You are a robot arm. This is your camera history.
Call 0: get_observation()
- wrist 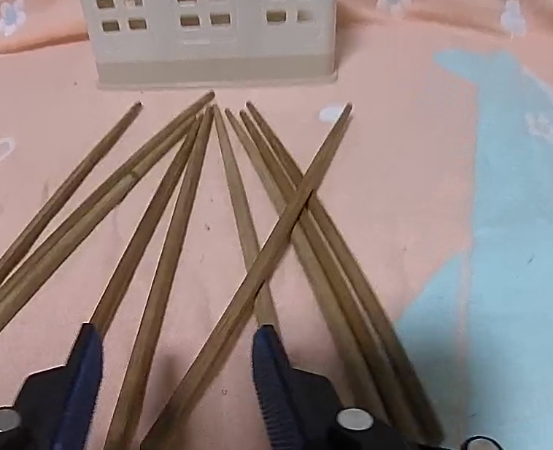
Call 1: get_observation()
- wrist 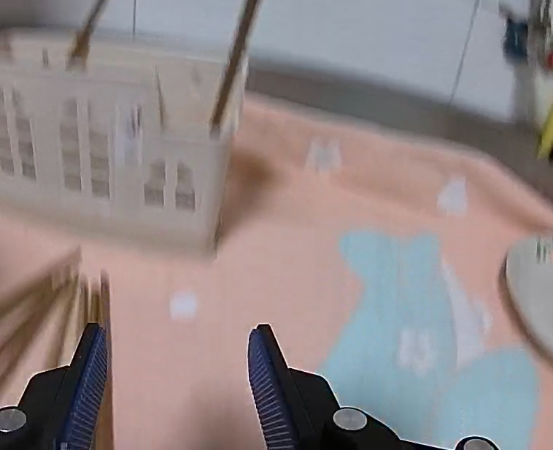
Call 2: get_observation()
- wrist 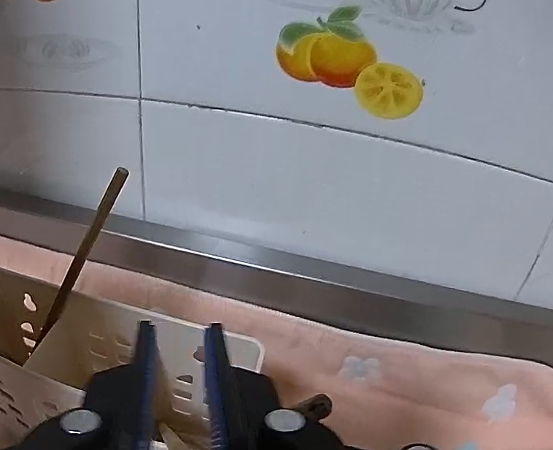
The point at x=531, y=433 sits 34.4cm from the camera.
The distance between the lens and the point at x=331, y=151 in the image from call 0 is 26.3cm.
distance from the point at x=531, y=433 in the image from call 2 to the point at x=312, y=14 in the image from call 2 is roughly 40.1cm
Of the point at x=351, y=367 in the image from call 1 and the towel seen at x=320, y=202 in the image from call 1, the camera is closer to the point at x=351, y=367 in the image from call 1.
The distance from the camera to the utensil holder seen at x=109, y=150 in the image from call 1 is 28.0cm.
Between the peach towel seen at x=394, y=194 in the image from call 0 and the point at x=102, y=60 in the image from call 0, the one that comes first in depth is the peach towel seen at x=394, y=194 in the image from call 0.
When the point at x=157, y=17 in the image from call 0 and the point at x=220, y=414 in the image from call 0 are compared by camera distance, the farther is the point at x=157, y=17 in the image from call 0.
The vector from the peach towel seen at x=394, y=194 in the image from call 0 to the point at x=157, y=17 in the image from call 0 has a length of 20.1cm.
